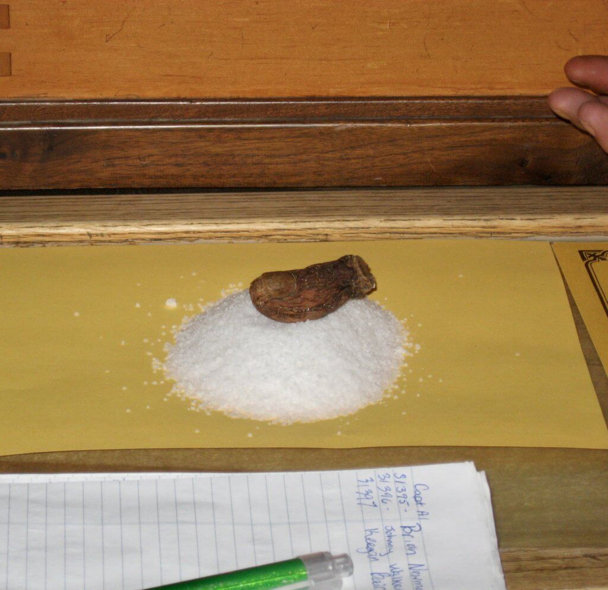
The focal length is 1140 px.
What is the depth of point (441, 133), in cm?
54.8
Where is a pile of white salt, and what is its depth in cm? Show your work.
Position in the image: (286, 360)
Opposite edges: (164, 365), (403, 356)
Size in the image = sqrt((403 - 164)^2 + (365 - 356)^2) = 239 px
True size ≈ 10.3 cm
Distance from the camera = focal length * true size / size in the image = 1140 * 10.3 / 239 = 49.1 cm
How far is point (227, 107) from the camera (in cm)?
54.1
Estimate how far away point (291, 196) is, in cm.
55.8
